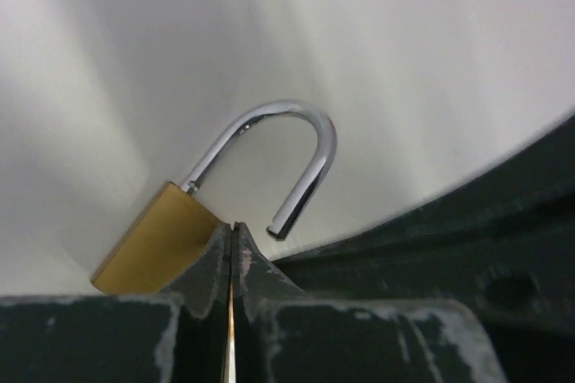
If this image loads line by line from the top down, which of the shackle located at (300, 110) or the brass padlock located at (161, 245) appears on screen first?
The shackle.

Sweeping a ruler's edge top-to-bottom across the picture, which object does it meet first, the brass padlock located at (161, 245) or the shackle located at (300, 110)?
The shackle.

Someone behind the camera is looking at the brass padlock located at (161, 245). Which way should they turn their head to see the shackle located at (300, 110), left or right?
Right.

